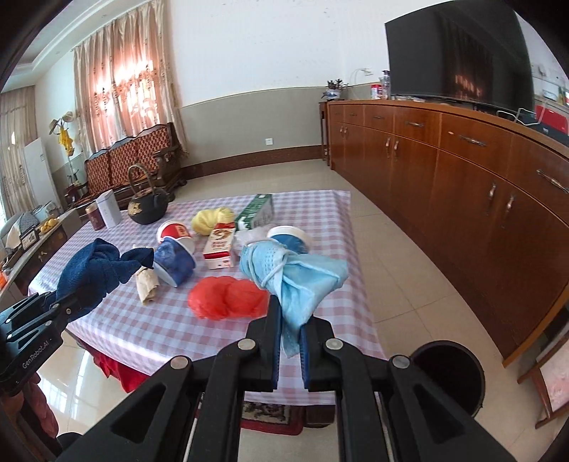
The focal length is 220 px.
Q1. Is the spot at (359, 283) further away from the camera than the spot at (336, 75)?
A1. No.

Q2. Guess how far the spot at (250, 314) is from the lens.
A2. 26.9 cm.

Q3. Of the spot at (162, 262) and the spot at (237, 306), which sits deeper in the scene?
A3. The spot at (162, 262).

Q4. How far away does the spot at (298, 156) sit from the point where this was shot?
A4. 267.3 cm.

